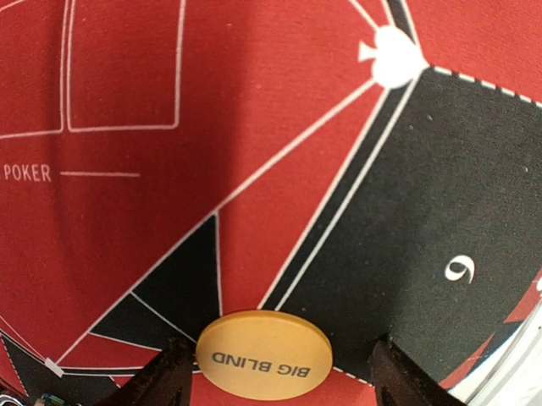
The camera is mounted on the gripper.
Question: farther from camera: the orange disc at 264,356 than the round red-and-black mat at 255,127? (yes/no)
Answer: Yes

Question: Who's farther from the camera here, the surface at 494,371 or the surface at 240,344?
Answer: surface at 494,371

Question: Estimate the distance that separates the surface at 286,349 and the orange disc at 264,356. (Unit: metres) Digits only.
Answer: 0.008

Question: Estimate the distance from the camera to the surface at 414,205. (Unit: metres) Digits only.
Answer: 0.071

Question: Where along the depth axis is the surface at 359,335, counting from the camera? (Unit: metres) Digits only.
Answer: 0.088

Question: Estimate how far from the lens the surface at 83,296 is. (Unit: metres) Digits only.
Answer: 0.085

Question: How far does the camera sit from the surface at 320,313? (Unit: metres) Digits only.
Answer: 0.085

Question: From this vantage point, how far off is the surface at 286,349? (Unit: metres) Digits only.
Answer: 0.086

